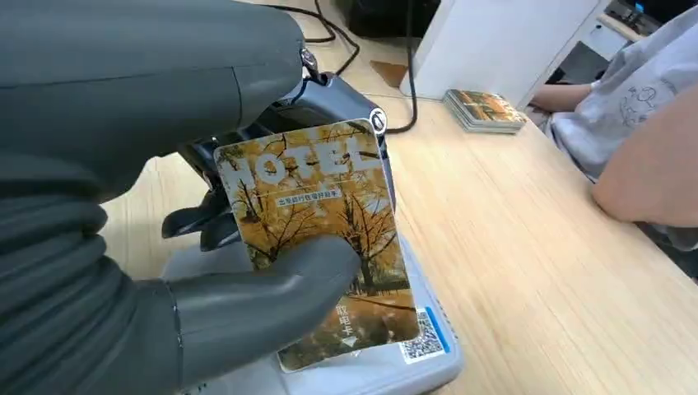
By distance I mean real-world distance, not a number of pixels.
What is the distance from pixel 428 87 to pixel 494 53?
0.074 metres

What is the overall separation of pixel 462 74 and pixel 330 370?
32.1 cm

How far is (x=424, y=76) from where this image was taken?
0.349 m

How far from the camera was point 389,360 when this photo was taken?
0.144 meters

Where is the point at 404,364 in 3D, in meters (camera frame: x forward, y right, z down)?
(0.145, 0.020, 0.068)

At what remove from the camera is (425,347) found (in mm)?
153

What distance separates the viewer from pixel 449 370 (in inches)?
5.93

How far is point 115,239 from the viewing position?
6.28 inches

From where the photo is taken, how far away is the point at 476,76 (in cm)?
36.9

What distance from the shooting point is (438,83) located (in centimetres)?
36.1

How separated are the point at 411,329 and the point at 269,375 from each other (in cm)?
5.4

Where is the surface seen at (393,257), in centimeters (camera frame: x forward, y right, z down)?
(12.3, 1.3, 2.0)

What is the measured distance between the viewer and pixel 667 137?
29.2 cm

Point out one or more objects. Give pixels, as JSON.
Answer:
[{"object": "card", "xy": [319, 212]}]
